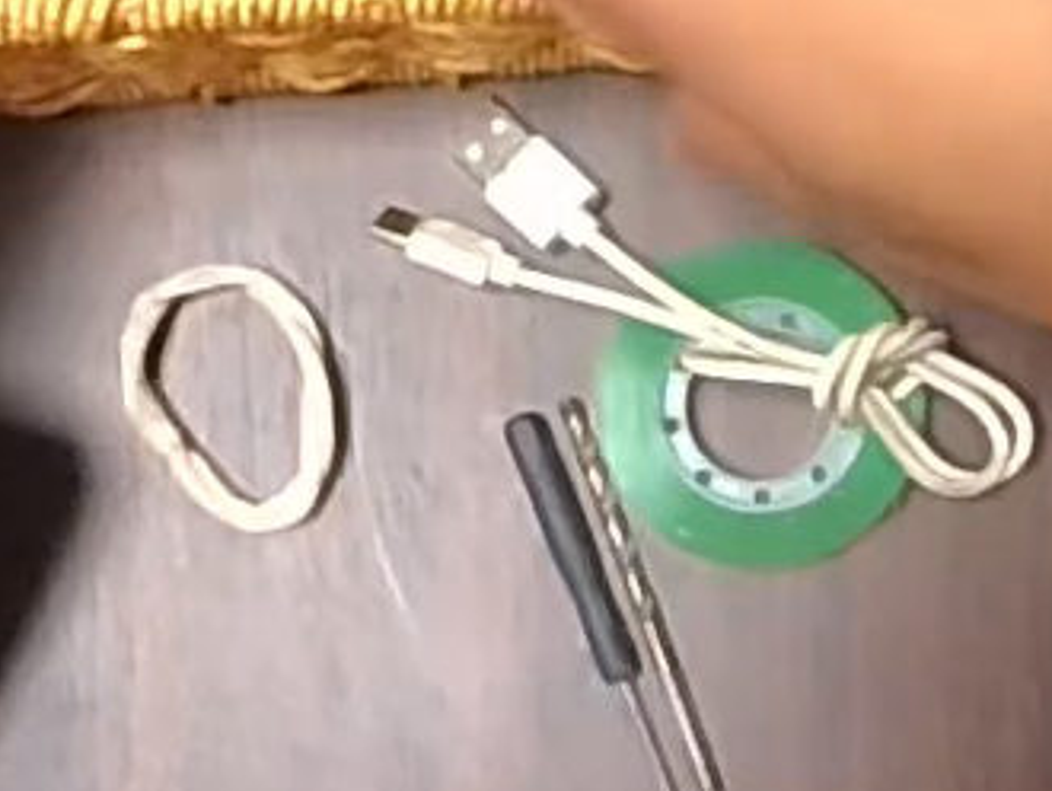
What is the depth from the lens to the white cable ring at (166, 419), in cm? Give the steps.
Edges: (232, 263), (232, 529)
Actual size across the view ≈ 4.6 cm
Size in the image = 529 − 263 = 266 px
Focal length ≈ 1820 px
Distance = focal length × actual size / size in the image = 1820 × 4.6 / 266 = 31.5 cm
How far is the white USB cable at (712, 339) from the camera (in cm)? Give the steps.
Edges: (462, 156), (1036, 448)
Actual size across the view ≈ 10.6 cm
Size in the image = √((1036 − 462)² + (448 − 156)²) = 644 px
Distance = focal length × actual size / size in the image = 1820 × 10.6 / 644 = 30.0 cm
